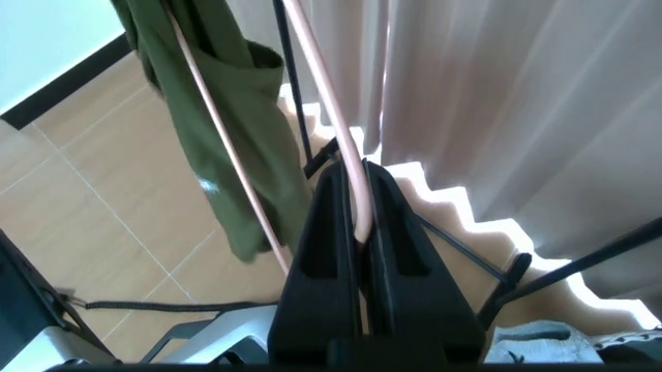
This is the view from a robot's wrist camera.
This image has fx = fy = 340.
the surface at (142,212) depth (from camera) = 1.20 metres
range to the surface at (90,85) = 1.49 metres
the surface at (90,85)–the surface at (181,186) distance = 0.76 metres
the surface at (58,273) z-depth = 1.15 metres
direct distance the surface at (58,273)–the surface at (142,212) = 0.35 metres
